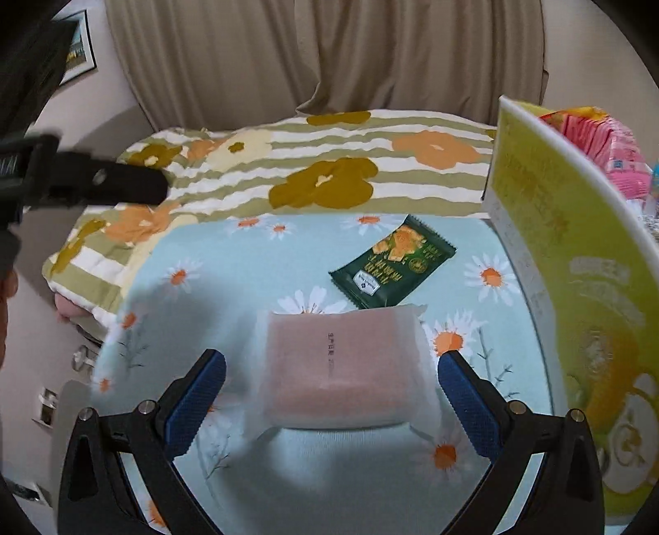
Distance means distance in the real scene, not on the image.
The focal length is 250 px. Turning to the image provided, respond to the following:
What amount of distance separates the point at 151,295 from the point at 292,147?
75.7 cm

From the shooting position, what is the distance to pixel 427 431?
0.123 m

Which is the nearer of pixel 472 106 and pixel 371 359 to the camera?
pixel 371 359

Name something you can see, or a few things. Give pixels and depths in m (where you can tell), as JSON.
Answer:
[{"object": "white-wrapped pink snack", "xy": [338, 366], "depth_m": 0.123}, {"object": "yellow-green box", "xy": [577, 255]}, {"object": "dark green packet", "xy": [393, 268], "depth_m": 0.189}, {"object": "daisy cloth", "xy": [255, 268], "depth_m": 0.217}]

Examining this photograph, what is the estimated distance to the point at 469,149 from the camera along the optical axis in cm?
67.7

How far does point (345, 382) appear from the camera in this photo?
118 mm

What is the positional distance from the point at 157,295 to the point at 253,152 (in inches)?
30.40

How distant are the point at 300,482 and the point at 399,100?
1361 mm

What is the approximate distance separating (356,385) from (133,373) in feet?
0.639

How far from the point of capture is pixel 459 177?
588mm

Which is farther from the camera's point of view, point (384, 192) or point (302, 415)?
point (384, 192)

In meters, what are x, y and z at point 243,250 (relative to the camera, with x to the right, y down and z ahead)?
(-0.085, -0.030, 0.233)

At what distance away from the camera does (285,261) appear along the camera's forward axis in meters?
0.217

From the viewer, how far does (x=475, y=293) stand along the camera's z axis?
17.5 centimetres

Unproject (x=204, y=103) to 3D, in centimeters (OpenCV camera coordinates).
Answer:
(-73.2, -102.7, 105.2)

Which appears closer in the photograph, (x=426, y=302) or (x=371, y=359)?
(x=371, y=359)

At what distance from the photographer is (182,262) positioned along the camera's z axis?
0.771ft

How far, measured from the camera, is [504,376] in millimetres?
132
